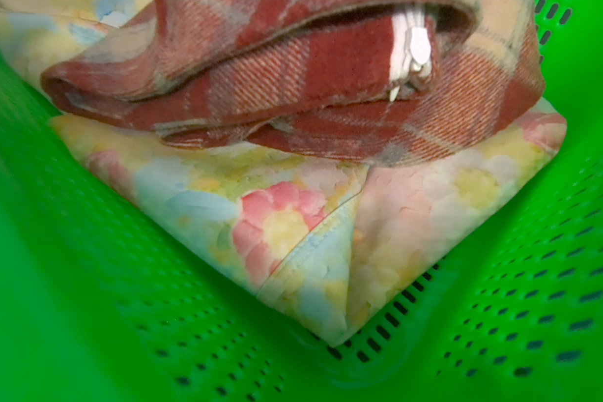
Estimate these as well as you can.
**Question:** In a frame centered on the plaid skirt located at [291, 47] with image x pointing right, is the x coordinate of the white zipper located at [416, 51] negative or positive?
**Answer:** positive

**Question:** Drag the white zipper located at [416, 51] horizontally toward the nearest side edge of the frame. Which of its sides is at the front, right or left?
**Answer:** right

